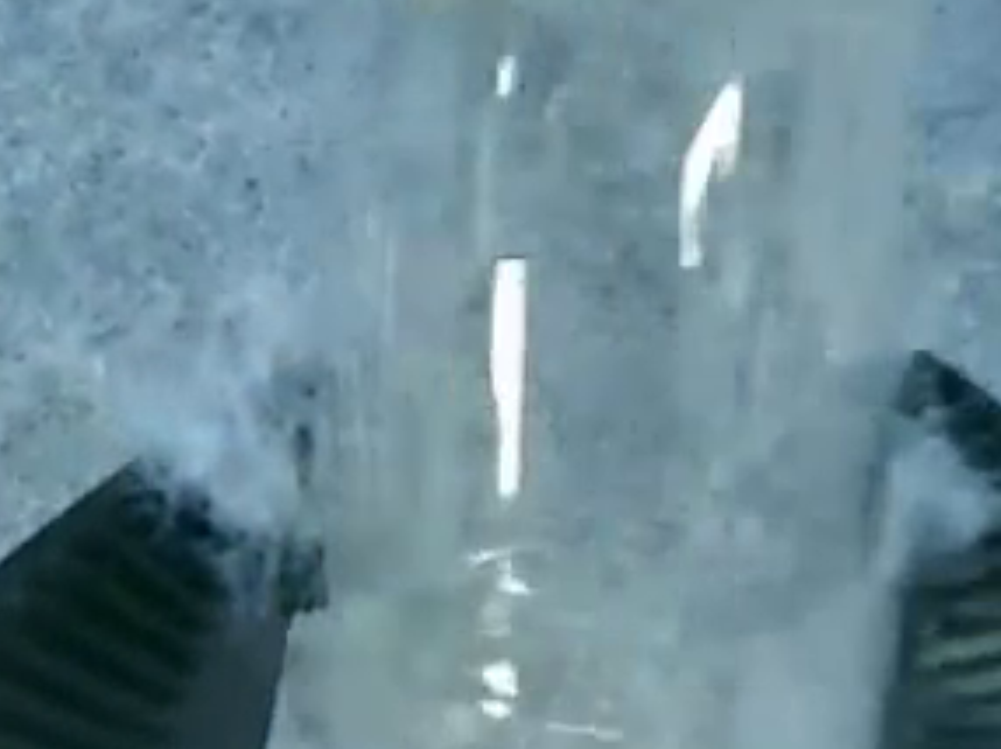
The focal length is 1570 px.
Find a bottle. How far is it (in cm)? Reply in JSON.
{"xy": [551, 225], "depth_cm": 12.4}
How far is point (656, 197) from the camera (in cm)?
12.2
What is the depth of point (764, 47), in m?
0.12
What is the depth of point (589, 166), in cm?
12.2
